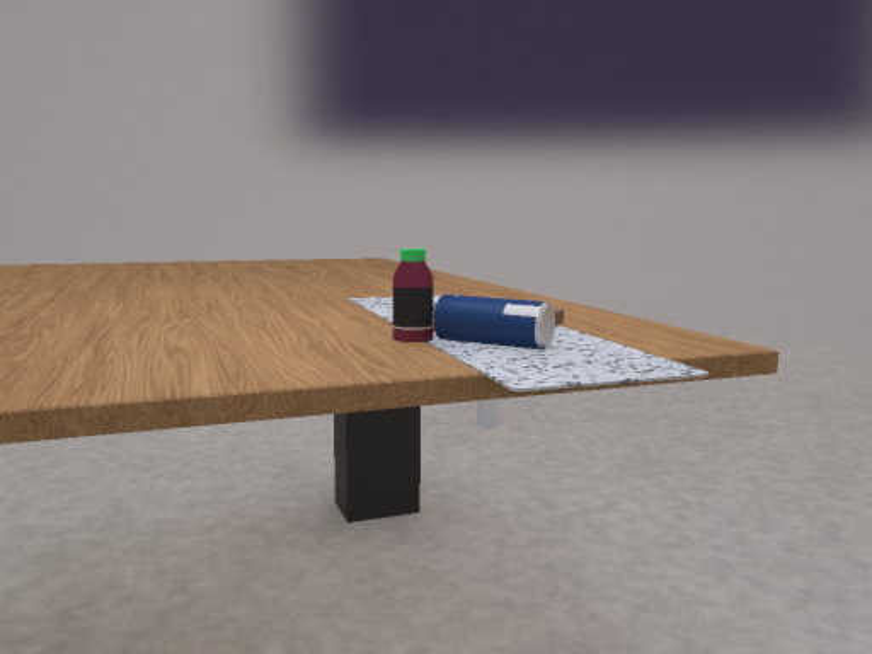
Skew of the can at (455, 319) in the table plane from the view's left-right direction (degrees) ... 29 deg
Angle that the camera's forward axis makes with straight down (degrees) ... 81 deg
